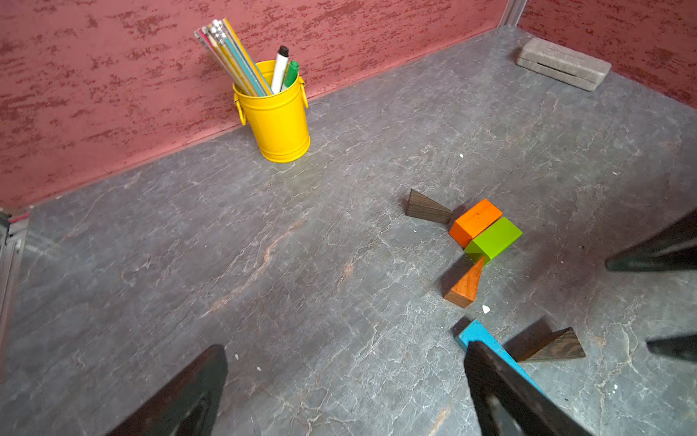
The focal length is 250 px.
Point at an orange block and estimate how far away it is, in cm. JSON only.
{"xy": [482, 215], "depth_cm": 32.2}
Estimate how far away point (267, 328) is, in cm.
28.6
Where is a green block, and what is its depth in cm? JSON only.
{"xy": [494, 239], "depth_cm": 30.3}
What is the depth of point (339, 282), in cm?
31.2
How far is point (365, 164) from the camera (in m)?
0.417
